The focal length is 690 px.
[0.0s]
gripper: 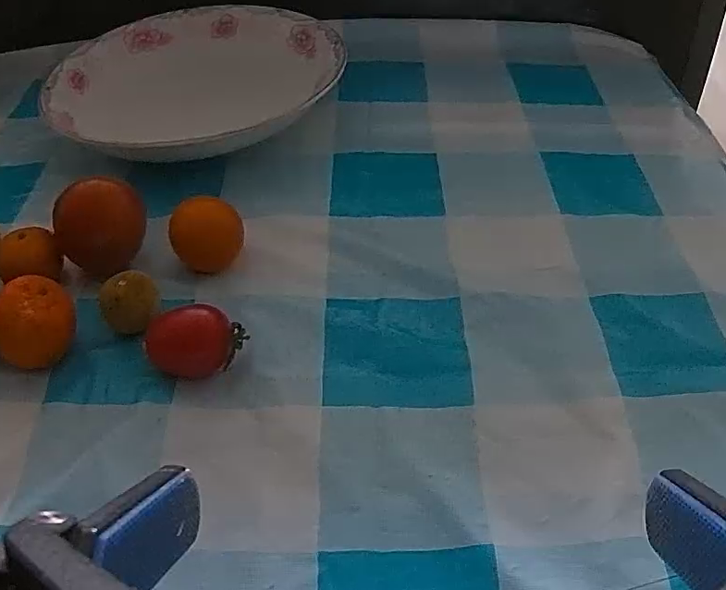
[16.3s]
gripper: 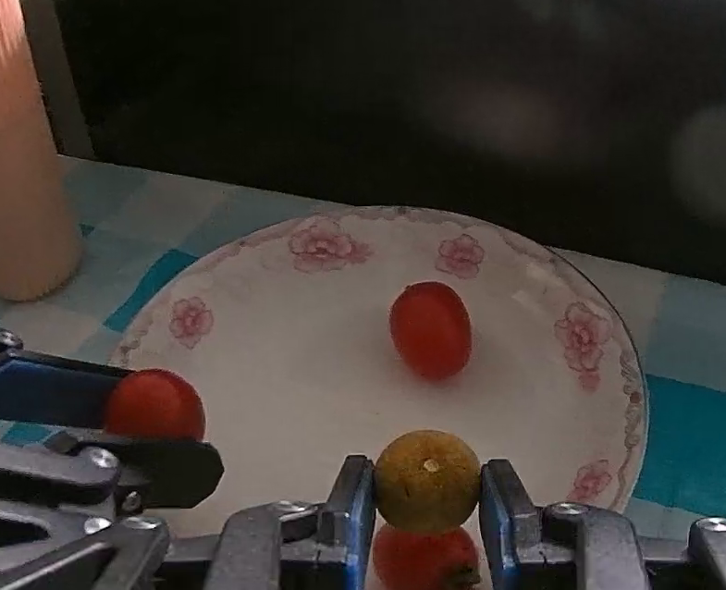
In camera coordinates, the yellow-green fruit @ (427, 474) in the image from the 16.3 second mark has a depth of 12.9 cm.
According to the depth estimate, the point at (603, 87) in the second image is 22.3 cm from the camera.
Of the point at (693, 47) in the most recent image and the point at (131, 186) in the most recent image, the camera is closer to the point at (693, 47) in the most recent image.
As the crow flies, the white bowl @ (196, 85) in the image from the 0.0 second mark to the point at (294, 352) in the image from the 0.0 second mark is 21.5 cm.
